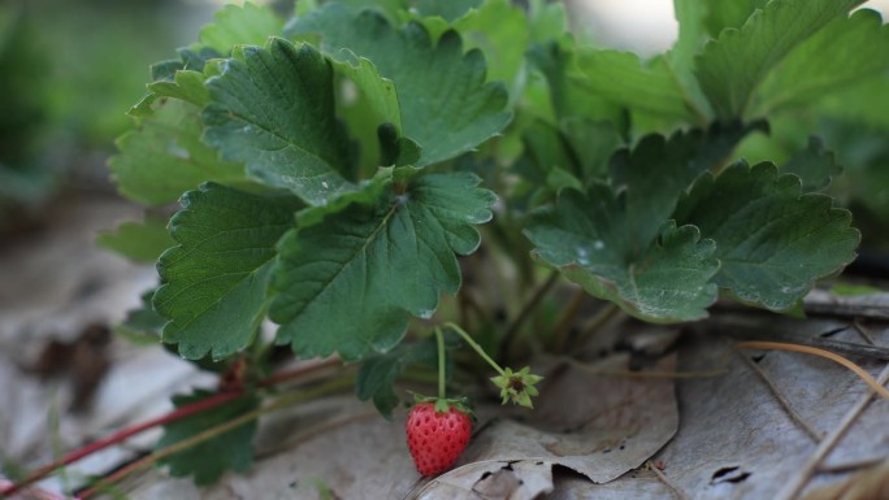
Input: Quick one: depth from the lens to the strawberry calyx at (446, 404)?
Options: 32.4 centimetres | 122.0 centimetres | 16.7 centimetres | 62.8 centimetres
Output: 32.4 centimetres
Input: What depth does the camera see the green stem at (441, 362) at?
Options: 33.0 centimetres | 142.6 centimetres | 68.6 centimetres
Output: 33.0 centimetres
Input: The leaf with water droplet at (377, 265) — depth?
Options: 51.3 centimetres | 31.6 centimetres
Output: 31.6 centimetres
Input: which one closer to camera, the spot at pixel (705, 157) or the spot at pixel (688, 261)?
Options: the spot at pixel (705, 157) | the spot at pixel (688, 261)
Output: the spot at pixel (688, 261)
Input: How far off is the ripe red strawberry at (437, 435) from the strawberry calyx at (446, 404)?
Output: 1.0 centimetres.
